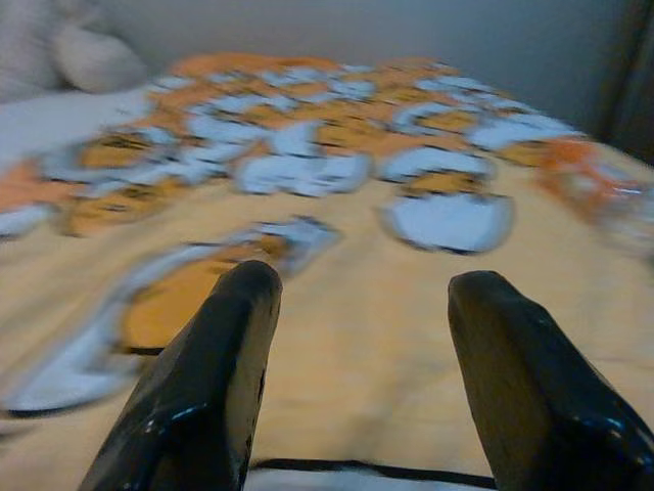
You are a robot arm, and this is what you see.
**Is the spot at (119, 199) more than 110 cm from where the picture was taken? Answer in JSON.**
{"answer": false}

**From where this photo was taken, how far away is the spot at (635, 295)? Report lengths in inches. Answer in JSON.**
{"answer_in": 12.7}

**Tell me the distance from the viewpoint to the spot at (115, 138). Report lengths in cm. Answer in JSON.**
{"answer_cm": 65.1}

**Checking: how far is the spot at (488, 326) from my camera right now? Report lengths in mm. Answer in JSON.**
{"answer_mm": 81}

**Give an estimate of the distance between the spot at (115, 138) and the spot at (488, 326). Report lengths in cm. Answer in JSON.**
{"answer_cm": 70.2}

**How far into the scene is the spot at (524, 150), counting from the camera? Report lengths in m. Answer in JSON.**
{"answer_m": 0.553}

